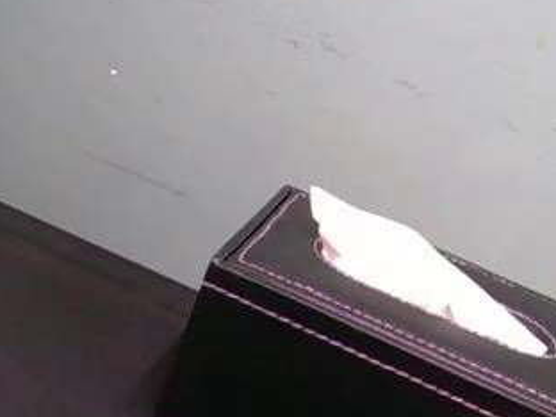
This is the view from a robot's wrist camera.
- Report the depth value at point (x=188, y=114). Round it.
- 69 centimetres
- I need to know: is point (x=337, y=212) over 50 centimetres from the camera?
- no
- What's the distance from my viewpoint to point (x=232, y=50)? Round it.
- 66 centimetres
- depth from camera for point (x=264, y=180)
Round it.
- 69 centimetres
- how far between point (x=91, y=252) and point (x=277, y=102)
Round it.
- 28 centimetres
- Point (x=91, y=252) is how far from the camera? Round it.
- 44 centimetres
